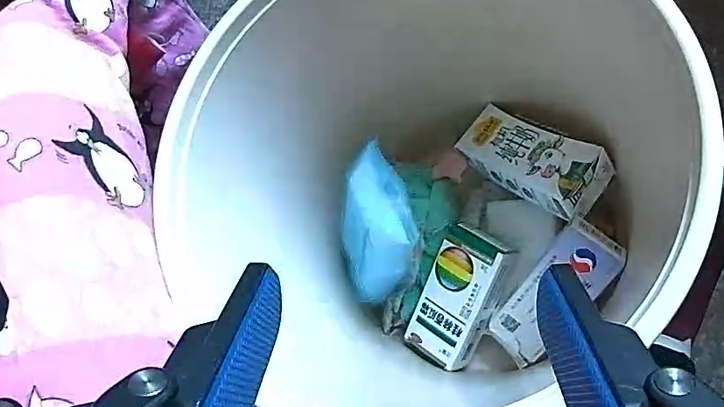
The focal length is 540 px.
Which side is the small carton at 558,172 on compared to the bucket at 412,18 in the image, right or left?

right

Down or up in the picture: which way must the small carton at 558,172 go to end up at the bucket at 412,18?

up

Can you confirm whether the small carton at 558,172 is narrower than 10 centimeters?

yes

